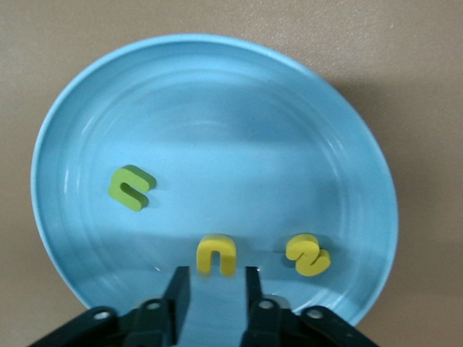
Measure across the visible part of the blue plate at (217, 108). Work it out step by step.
Actual size ≈ 18.9 cm
Edges: (36, 221), (384, 157)
Apparent size = √((384 − 36)² + (221 − 157)²) = 354 px
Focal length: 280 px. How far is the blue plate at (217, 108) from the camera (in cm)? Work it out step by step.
Distance from the camera = focal length × actual size / apparent size = 280 × 18.9 / 354 = 14.9 cm
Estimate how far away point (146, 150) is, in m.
0.16
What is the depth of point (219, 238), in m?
0.17
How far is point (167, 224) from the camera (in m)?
0.17
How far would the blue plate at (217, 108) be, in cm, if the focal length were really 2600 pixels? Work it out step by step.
Distance from the camera = focal length × actual size / apparent size = 2600 × 18.9 / 354 = 138.8 cm
